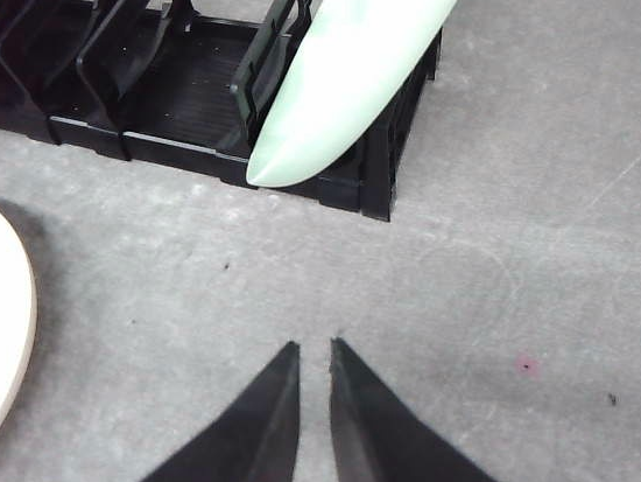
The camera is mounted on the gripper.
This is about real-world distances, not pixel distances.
How far is the spot at pixel column 323, row 348 located from the spot at pixel column 499, row 203?
Answer:
123 millimetres
How far is the spot at pixel column 274, row 274 from me, looking through this camera?
Answer:
283 millimetres
Work out how far the spot at pixel column 53, row 130 is from the camera's viewpoint.
Answer:
336 millimetres
The spot at pixel column 323, row 348 is how far from the camera?
Answer:
261 millimetres
